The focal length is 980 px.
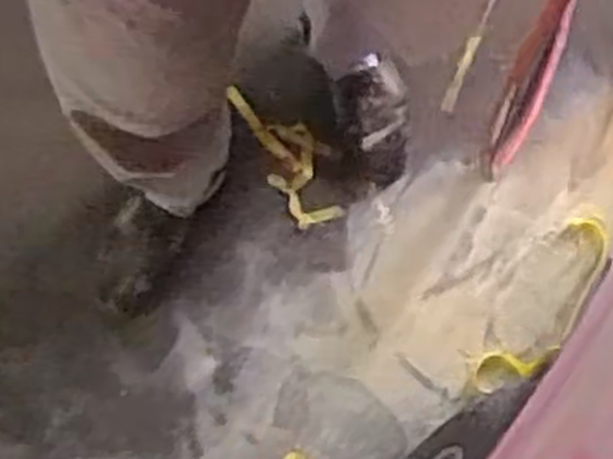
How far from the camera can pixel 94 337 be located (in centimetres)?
132.3

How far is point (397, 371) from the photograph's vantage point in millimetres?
1300

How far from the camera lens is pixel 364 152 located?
1351mm

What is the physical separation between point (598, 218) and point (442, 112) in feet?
0.851

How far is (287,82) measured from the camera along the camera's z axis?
134.9 centimetres

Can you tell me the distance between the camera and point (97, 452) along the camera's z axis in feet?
4.267

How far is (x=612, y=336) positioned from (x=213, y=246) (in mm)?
902

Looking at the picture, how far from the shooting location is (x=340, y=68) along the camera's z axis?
1.339 metres

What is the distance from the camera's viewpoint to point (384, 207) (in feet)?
4.384

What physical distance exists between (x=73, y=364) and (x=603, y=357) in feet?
3.077

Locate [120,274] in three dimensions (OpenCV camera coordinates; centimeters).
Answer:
(-24.6, 5.8, 134.8)

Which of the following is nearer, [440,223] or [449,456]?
[449,456]

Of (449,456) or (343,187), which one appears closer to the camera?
(449,456)

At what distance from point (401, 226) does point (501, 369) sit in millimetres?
231

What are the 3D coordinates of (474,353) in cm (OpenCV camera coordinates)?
(22.5, 16.3, 130.4)

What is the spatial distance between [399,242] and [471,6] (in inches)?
19.88

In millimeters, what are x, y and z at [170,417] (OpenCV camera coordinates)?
(-177, 247, 1338)

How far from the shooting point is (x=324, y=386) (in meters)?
1.308

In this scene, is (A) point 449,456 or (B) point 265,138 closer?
(A) point 449,456

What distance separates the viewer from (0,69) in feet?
4.830

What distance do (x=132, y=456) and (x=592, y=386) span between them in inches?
36.74
